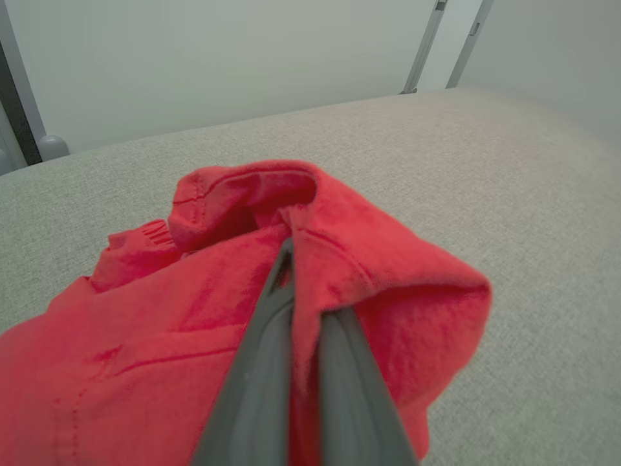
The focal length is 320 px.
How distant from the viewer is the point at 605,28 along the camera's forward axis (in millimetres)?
656

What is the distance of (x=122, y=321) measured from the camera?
0.307 ft

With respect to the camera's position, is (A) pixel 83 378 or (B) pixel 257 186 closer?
(A) pixel 83 378

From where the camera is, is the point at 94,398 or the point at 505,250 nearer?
the point at 94,398

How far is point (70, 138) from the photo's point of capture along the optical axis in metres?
0.50

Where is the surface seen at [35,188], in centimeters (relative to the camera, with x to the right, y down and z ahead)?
(-21.7, -3.5, 23.7)

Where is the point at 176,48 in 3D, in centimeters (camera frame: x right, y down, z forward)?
(-23.1, -31.7, 52.7)

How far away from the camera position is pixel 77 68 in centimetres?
45.2

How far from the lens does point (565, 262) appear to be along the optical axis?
0.816 feet

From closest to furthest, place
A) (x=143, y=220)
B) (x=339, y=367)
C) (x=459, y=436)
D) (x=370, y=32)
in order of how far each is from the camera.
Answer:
(x=339, y=367) < (x=459, y=436) < (x=143, y=220) < (x=370, y=32)

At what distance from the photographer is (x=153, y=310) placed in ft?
0.31

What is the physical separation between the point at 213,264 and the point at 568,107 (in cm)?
98.8

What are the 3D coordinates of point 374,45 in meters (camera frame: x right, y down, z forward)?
(0.170, -0.504, 0.836)

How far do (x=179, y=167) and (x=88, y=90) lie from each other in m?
0.36

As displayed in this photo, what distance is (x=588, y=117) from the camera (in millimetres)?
724

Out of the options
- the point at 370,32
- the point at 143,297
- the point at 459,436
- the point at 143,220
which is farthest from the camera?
the point at 370,32

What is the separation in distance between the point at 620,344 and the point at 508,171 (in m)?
0.20

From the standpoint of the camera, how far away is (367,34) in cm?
79.6

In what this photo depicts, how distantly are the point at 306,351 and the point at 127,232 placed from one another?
0.443ft

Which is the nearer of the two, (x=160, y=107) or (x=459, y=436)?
(x=459, y=436)

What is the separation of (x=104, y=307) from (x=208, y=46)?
59.8 cm

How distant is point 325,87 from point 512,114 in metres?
0.46

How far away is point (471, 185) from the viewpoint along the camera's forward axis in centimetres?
30.6
